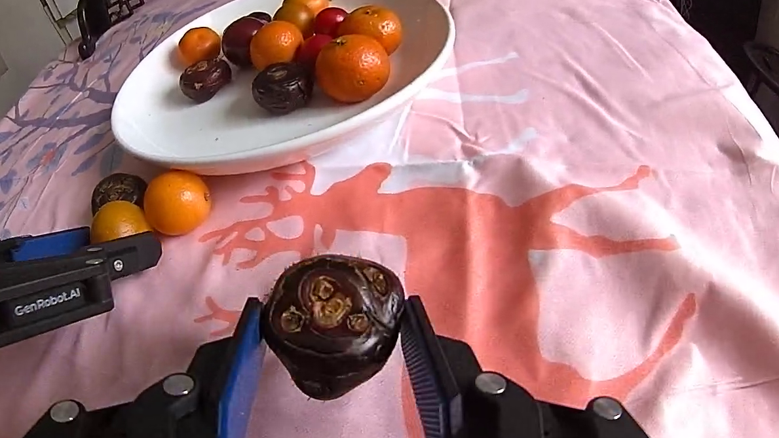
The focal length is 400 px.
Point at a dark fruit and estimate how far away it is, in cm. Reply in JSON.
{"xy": [333, 309], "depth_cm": 10.6}
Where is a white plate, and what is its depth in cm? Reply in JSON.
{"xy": [227, 134], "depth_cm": 25.3}
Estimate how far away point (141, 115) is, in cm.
27.7
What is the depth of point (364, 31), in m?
0.251
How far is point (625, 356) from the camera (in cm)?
11.9
